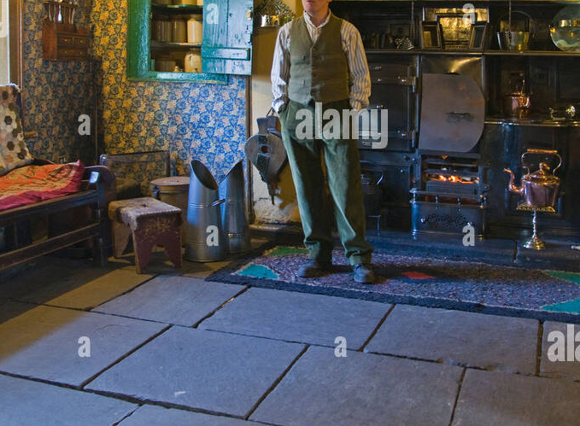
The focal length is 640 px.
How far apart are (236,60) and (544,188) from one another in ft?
9.58

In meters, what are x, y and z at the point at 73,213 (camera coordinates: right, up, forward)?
(-1.65, 0.00, 5.10)

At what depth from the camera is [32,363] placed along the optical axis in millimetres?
3233

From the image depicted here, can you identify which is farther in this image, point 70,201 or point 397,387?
point 70,201

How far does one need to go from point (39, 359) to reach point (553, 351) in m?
2.54

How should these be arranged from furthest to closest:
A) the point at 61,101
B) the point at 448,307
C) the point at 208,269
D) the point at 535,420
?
the point at 61,101
the point at 208,269
the point at 448,307
the point at 535,420

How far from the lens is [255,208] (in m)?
6.28

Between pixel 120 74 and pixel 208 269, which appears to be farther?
pixel 120 74

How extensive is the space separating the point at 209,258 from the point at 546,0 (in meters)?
3.43

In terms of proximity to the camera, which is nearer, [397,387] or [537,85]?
[397,387]

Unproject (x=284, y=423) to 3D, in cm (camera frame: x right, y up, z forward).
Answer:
(-2, -83, 262)

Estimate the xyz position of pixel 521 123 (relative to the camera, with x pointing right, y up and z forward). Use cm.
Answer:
(187, 72, 501)

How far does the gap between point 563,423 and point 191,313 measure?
2.14 metres

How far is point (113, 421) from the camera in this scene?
2.68 metres

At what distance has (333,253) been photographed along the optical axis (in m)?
5.23

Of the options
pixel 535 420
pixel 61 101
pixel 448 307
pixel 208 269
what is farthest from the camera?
pixel 61 101

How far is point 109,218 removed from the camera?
16.1ft

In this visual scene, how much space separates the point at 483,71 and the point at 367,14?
48.6 inches

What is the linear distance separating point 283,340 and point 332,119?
65.4 inches

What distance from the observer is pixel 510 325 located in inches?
141

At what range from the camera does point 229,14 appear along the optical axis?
576cm

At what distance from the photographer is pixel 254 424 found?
2.61m

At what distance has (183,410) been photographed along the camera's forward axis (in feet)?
9.03
